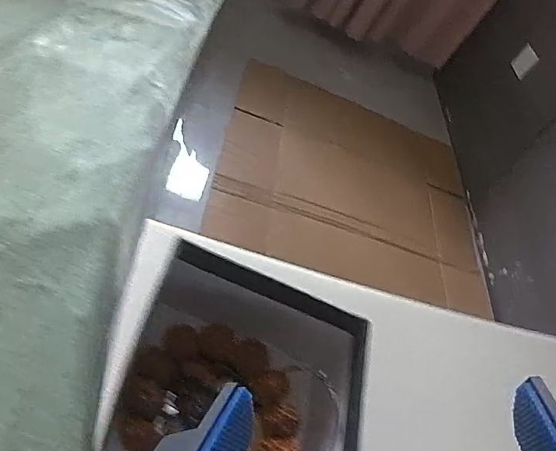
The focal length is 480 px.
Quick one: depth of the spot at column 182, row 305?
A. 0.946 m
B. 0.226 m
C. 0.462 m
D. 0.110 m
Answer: B
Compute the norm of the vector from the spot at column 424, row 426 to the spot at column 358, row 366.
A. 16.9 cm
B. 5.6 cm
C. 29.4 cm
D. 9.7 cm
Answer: D
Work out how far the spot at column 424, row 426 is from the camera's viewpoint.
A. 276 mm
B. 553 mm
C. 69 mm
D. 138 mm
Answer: A
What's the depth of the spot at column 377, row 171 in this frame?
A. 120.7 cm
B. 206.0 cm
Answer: A
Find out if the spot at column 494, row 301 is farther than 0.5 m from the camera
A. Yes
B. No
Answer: A
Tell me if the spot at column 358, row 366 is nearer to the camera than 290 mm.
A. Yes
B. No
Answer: A
